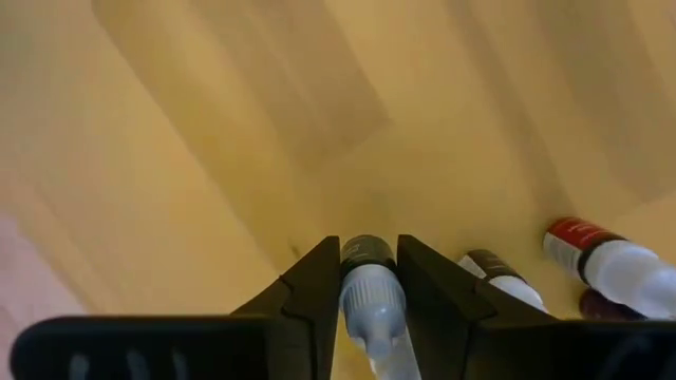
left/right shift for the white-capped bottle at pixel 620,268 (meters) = right 0.068
